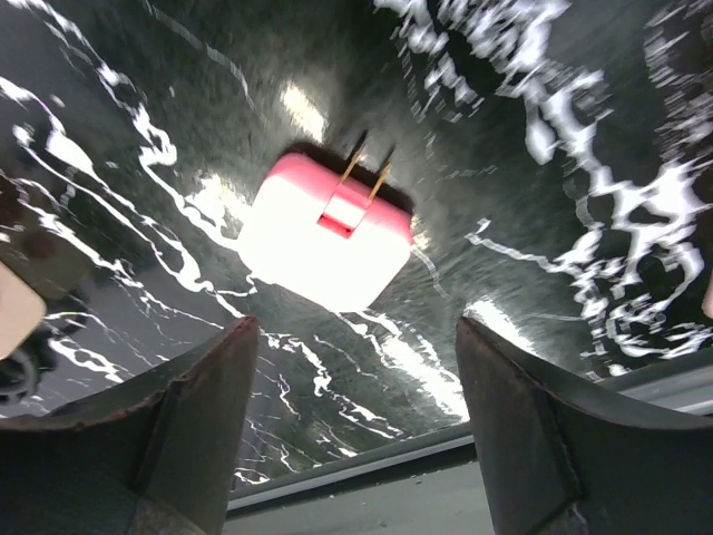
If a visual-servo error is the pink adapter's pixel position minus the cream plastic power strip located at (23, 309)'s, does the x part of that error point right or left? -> right
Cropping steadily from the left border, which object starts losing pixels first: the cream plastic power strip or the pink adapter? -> the cream plastic power strip
